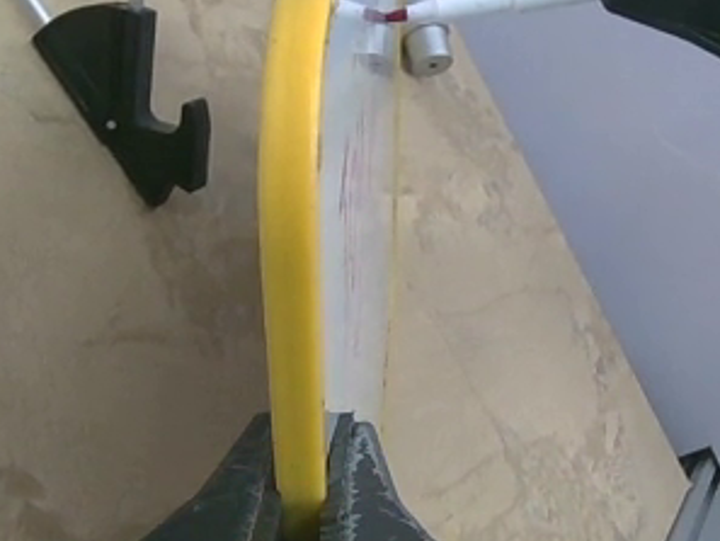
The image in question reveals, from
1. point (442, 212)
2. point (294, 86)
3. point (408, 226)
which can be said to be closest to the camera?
point (294, 86)

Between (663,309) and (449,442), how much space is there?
12.13 inches

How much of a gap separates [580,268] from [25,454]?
0.51 m

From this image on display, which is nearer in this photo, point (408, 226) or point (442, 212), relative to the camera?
point (408, 226)

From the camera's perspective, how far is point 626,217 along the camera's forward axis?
26.51 inches

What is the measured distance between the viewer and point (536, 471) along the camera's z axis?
1.575 ft

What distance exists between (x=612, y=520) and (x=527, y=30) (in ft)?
1.14

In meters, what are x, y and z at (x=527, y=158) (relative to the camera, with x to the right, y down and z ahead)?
(0.123, -0.081, 0.694)

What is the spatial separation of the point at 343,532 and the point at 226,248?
261 mm

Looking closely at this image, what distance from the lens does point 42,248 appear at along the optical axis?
0.941ft

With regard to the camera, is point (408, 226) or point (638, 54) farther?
point (638, 54)

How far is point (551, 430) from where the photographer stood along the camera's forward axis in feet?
1.69

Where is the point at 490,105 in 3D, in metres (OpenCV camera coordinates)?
(0.089, -0.112, 0.644)

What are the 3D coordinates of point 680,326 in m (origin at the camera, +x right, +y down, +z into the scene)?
(0.228, 0.040, 0.671)

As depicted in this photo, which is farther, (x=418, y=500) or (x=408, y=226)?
(x=408, y=226)

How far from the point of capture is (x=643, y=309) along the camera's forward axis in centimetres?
68.0

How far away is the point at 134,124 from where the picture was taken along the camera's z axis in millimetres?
321

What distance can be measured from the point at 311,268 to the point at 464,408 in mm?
365

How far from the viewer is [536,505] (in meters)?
0.47

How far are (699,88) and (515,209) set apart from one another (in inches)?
6.24

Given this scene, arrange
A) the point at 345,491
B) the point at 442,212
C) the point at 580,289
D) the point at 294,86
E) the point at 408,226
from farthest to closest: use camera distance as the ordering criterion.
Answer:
the point at 580,289, the point at 442,212, the point at 408,226, the point at 345,491, the point at 294,86

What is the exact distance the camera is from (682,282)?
664 mm

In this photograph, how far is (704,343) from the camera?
2.184 ft
